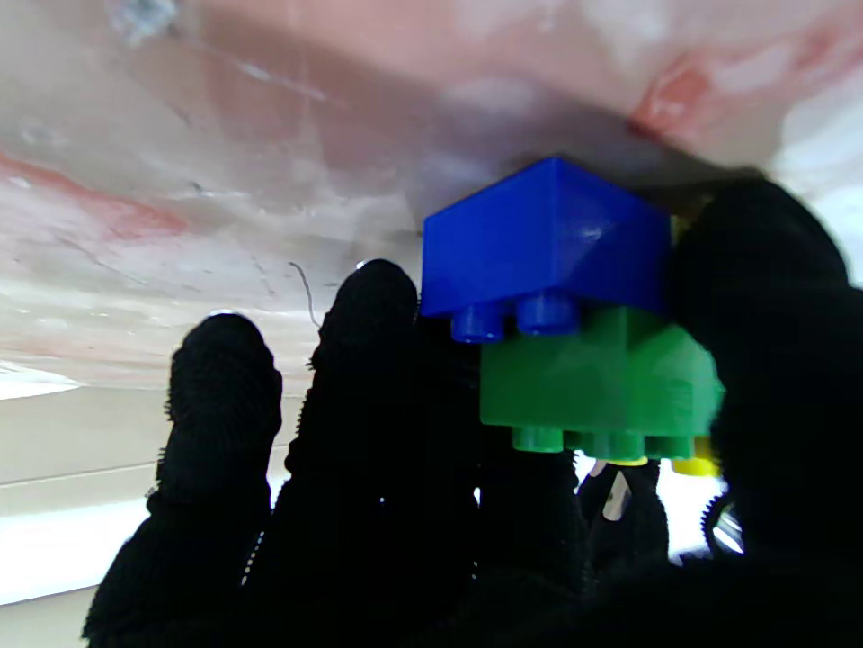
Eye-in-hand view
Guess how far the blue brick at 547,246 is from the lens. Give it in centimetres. 7.0 centimetres
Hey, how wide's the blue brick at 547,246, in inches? 1.0 inches
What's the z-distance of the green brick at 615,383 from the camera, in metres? 0.076 metres
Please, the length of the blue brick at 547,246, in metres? 0.042 metres
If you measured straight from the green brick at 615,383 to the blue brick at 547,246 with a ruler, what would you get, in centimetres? 2.4 centimetres
